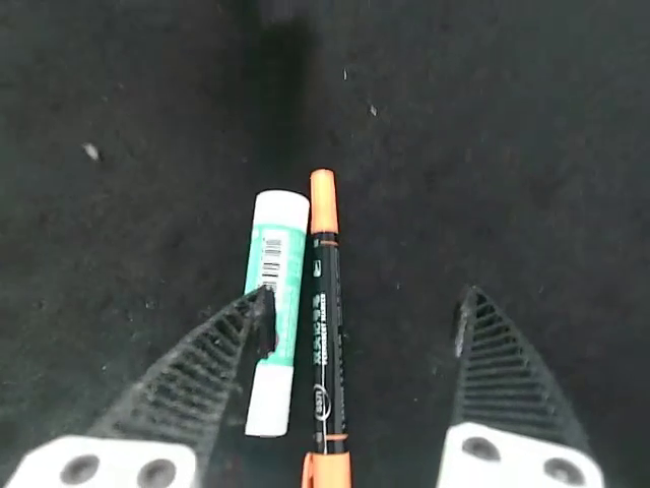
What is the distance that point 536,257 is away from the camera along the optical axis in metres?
0.177

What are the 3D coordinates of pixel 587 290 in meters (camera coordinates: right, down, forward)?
(0.099, 0.019, 0.171)

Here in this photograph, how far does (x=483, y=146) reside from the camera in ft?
0.643

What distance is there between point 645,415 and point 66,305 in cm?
22.0

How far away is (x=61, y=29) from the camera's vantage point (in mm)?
248

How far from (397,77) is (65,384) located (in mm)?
191

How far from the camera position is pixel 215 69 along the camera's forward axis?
0.743 ft

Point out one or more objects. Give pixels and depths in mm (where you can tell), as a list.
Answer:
- glue stick [280,306]
- orange pen [325,325]: 167 mm

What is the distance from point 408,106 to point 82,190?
15.2 centimetres

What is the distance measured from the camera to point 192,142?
21.3cm

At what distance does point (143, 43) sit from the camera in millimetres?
238

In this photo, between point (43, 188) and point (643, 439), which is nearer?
point (643, 439)

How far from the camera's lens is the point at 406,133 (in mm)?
202

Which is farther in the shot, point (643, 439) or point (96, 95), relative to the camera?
point (96, 95)

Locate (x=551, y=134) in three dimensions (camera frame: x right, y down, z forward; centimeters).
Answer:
(9.8, -4.4, 19.5)

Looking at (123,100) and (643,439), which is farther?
(123,100)

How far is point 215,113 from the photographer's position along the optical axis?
21.7 cm
